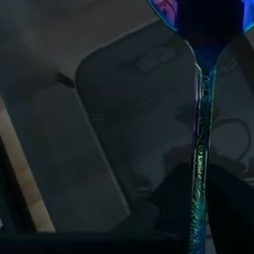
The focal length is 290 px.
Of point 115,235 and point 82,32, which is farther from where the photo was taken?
point 82,32

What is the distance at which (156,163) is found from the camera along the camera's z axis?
192 millimetres

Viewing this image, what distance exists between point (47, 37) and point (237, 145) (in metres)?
0.15

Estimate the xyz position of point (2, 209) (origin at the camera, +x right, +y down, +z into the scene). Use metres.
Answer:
(-0.074, 0.050, 0.191)

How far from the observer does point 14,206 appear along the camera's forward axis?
0.20m

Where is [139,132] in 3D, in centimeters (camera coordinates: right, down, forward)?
(0.9, 0.4, 19.8)

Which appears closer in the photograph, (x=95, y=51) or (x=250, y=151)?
(x=250, y=151)

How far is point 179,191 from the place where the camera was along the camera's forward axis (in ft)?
0.26

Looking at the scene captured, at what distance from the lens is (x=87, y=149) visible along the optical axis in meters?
0.20

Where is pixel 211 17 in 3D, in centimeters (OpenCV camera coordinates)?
(2.6, -3.4, 8.8)

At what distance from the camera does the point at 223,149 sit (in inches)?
7.23

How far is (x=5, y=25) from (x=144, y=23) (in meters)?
0.10

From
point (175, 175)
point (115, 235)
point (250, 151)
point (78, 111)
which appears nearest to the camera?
point (115, 235)

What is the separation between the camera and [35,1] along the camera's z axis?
0.23 m

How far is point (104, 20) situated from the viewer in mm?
212

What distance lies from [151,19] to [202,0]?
0.406 feet

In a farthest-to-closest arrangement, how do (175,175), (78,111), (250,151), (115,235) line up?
(78,111) > (250,151) > (175,175) > (115,235)

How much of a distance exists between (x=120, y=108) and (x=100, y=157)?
3.6cm

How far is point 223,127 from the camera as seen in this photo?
18.6cm

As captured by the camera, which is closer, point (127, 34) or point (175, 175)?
point (175, 175)

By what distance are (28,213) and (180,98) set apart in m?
0.13

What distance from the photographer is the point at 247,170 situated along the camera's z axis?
0.586ft

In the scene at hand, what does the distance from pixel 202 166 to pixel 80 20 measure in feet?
0.52
